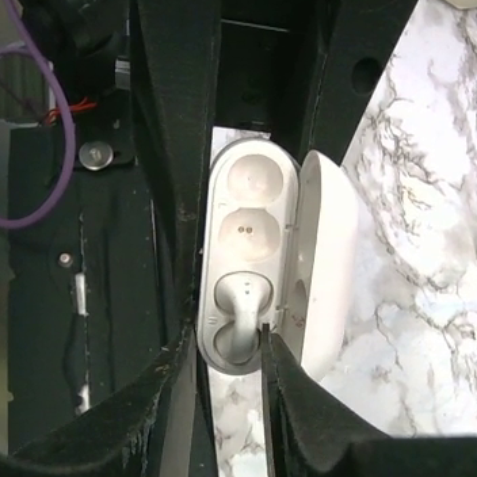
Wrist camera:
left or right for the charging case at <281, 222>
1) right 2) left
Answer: 1
